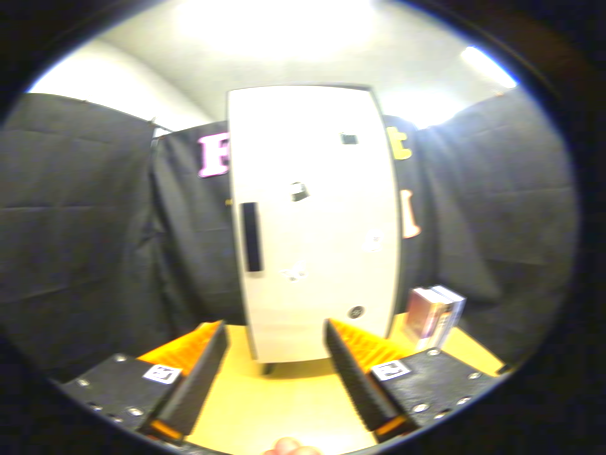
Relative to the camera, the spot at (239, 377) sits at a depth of 46.1 centimeters.
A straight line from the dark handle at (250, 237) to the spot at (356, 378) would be 33.9 centimeters long.
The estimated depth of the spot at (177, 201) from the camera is 95.3 centimeters.
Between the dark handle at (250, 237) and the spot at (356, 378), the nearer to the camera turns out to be the spot at (356, 378).
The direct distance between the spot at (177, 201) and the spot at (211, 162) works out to 32.5 centimeters.
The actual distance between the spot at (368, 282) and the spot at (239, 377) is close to 52.4 centimeters.
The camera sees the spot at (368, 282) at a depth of 42.6 centimeters.
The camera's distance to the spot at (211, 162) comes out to 105.5 centimeters.
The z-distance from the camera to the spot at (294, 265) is 40.4 centimeters.
